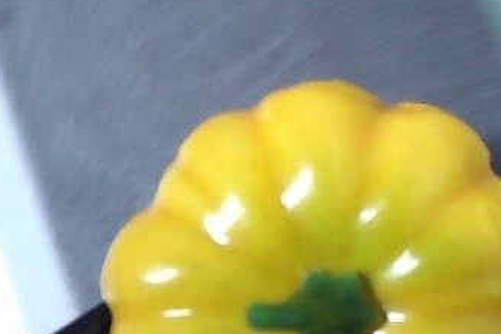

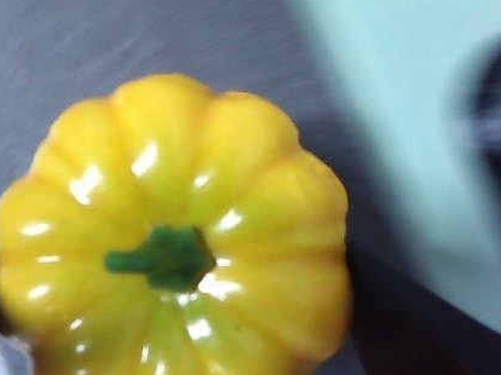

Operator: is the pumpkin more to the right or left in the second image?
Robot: left
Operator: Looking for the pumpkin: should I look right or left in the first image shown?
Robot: right
